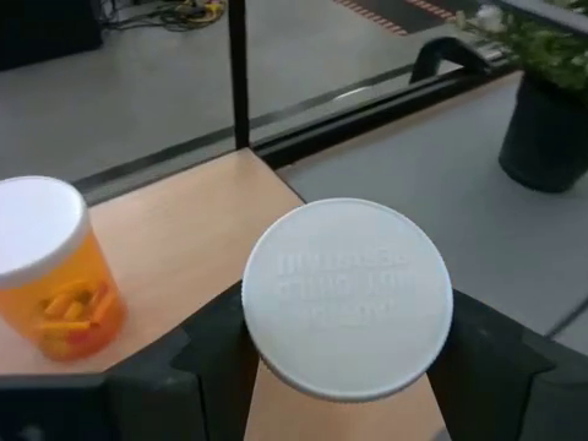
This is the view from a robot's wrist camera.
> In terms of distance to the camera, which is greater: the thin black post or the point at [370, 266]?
the thin black post
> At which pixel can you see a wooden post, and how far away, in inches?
This photo doesn't show any wooden post.
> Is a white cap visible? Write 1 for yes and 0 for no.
1
